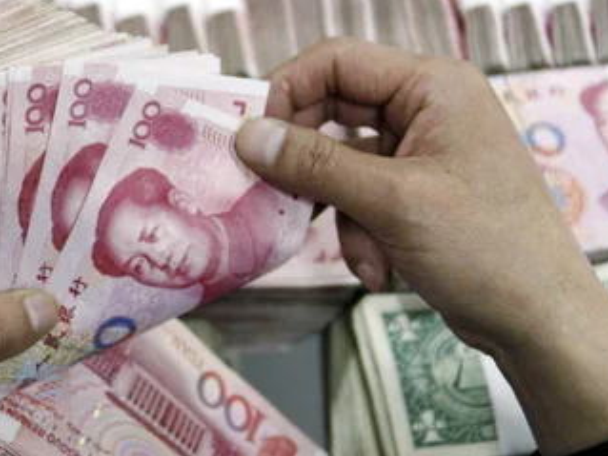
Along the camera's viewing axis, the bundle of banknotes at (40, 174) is 46.0 centimeters out.
